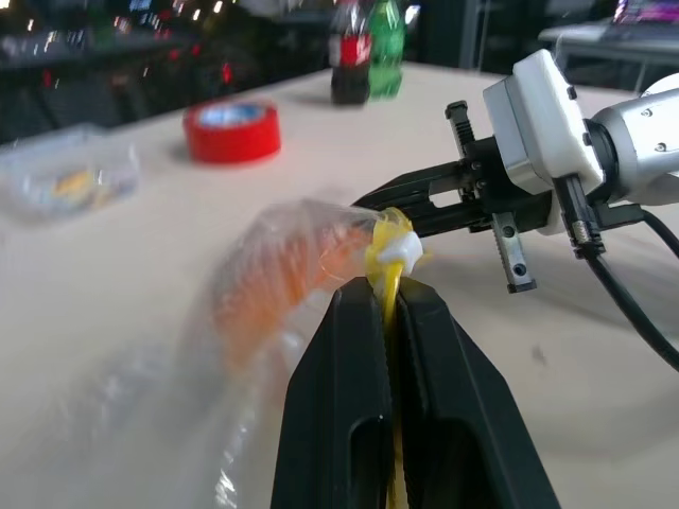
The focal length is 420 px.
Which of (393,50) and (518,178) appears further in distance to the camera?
(393,50)

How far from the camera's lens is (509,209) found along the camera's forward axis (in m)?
0.201

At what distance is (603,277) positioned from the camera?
15.6 cm

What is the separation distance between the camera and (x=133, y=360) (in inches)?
8.79

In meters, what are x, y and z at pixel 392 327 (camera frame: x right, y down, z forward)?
(0.010, 0.013, 0.080)

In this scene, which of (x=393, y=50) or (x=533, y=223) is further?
(x=393, y=50)

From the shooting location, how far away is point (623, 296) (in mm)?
155

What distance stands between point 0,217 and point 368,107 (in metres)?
0.453

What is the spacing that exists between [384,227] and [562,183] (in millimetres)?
97

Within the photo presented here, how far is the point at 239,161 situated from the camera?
1.522 feet

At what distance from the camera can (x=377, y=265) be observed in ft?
0.308

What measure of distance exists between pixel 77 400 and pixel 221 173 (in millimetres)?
291

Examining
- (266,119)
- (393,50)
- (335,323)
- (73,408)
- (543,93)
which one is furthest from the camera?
(393,50)

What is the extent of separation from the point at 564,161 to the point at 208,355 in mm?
190

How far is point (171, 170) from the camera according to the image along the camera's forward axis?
45.8 cm

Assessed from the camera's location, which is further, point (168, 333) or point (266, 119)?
point (266, 119)

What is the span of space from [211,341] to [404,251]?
167mm

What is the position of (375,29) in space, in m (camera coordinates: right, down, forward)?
(0.049, -0.327, 0.593)

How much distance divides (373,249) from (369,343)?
0.035 m

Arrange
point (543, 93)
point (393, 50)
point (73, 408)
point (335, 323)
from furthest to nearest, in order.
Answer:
1. point (393, 50)
2. point (73, 408)
3. point (543, 93)
4. point (335, 323)

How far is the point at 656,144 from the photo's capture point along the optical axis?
7.06 inches

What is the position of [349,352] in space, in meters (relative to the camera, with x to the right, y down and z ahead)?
(0.001, 0.015, 0.066)

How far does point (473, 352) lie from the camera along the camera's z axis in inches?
2.72
